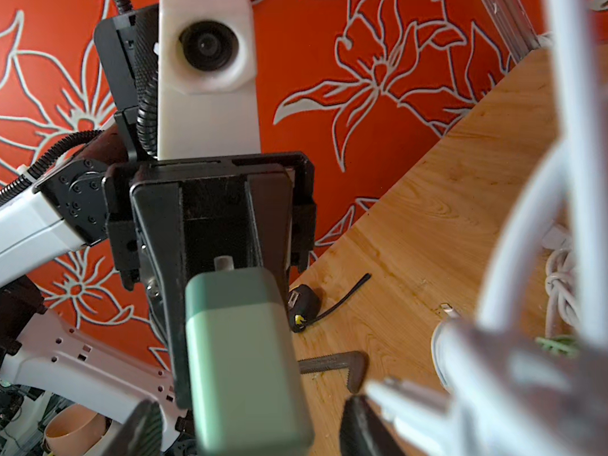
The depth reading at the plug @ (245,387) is 8.7 centimeters.
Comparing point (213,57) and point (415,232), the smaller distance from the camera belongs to point (213,57).
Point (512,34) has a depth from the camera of 76.5 centimeters.
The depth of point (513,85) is 71.6 centimeters.
